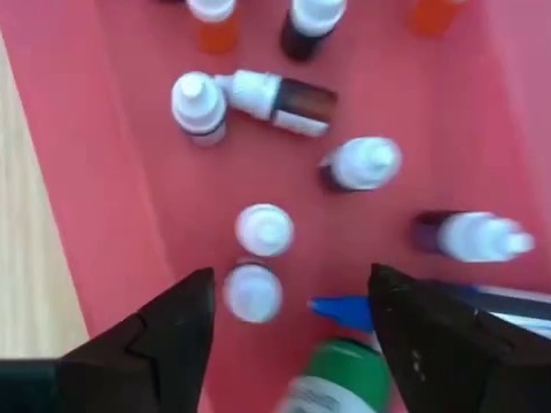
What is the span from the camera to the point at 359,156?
0.127m

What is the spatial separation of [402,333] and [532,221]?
4.80 inches

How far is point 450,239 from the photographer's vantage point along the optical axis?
5.47 inches

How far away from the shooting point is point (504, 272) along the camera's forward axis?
169 mm

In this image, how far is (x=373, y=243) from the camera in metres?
0.163

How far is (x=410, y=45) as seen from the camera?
166mm

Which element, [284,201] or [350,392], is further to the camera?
[284,201]

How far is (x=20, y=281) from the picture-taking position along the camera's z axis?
5.79 inches

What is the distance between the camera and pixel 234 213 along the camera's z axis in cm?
15.7

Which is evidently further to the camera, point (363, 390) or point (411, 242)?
point (411, 242)

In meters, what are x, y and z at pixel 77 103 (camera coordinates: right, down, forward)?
(-0.083, -0.043, 0.150)

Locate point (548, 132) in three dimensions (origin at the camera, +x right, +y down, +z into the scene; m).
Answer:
(0.122, -0.033, 0.173)

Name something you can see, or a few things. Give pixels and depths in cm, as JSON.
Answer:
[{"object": "green bottle", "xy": [338, 379], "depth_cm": 12.5}]

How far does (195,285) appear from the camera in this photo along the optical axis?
0.089 m

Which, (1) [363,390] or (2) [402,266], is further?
(2) [402,266]

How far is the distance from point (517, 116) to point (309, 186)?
9.9 cm

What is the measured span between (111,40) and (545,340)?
172 mm
